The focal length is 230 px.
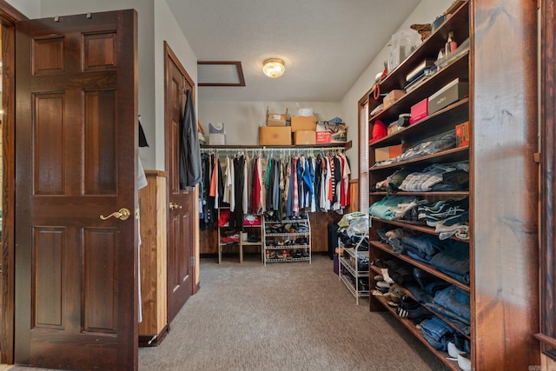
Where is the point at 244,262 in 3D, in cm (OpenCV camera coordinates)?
(-50, 114, 347)

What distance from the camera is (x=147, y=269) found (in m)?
1.70

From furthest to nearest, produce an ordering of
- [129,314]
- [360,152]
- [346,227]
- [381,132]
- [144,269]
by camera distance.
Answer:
[360,152] > [346,227] > [381,132] > [144,269] > [129,314]

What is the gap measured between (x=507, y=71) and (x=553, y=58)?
153 mm

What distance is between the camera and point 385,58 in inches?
95.2

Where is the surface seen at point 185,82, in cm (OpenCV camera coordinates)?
(-92, -101, 232)

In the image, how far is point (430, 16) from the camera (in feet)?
5.80

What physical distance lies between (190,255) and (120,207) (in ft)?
4.05

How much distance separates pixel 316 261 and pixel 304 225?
56cm

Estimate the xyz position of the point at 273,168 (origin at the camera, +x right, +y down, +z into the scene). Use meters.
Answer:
(-0.07, -0.24, 3.43)

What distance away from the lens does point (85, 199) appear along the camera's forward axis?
1.35 metres

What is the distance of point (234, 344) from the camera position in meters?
1.61

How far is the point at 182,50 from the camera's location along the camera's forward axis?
7.22ft

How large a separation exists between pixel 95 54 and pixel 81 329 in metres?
1.59

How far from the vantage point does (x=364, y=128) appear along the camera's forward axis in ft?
10.2

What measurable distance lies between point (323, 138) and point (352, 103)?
24.9 inches

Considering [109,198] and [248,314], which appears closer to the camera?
[109,198]

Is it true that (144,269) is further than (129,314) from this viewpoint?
Yes

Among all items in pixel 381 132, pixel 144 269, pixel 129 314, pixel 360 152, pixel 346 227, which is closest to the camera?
pixel 129 314

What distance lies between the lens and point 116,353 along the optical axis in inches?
52.0

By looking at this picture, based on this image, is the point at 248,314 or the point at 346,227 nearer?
the point at 248,314

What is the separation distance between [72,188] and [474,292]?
6.97 ft

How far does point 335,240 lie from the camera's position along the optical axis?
11.5 ft
